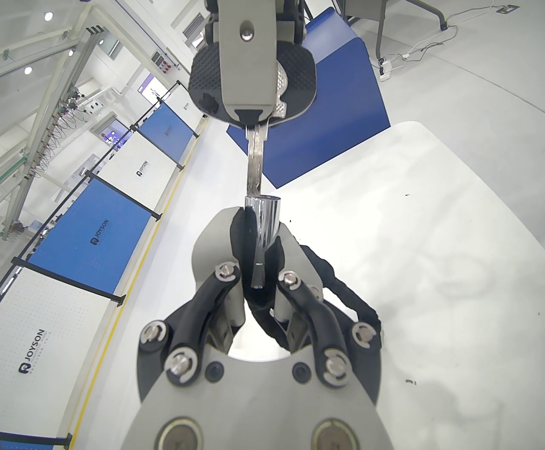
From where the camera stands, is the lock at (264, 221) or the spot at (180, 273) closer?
The lock at (264, 221)
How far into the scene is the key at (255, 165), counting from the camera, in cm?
About 11 centimetres
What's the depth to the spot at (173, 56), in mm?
About 4597 millimetres
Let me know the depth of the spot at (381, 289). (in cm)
About 32 centimetres
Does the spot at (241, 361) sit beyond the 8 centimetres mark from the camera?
No
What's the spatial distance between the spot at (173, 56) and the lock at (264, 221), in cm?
About 642 centimetres
